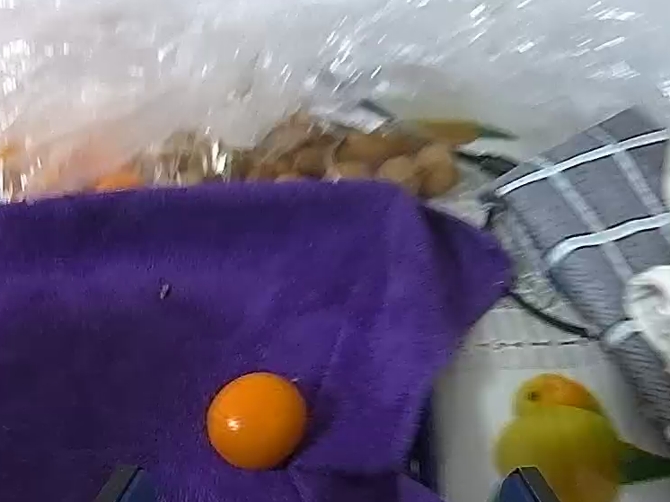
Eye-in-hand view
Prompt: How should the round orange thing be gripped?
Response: Grip it gently around its sides so it doesn't get squashed or roll away.

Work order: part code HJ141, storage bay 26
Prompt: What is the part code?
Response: HJ141

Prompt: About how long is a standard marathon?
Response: About 42.2 km

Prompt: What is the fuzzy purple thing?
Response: A cloth or towel

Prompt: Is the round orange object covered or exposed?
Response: It is exposed, resting on top of the cloth.

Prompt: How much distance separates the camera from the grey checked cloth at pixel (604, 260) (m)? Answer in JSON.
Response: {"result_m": 0.203}

